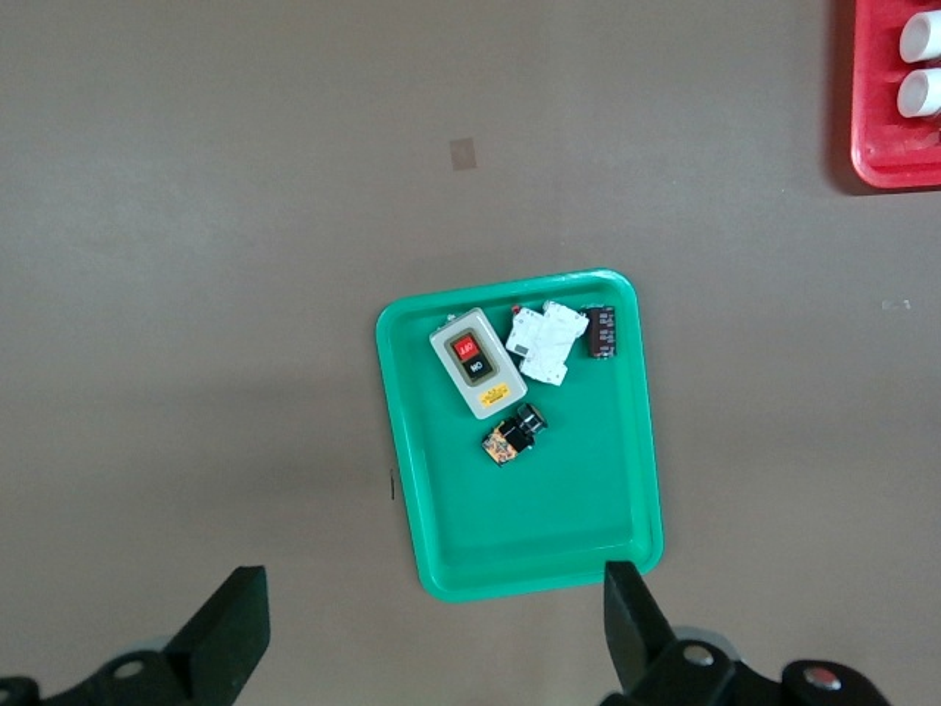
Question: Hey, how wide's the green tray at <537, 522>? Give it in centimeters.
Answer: 26.2

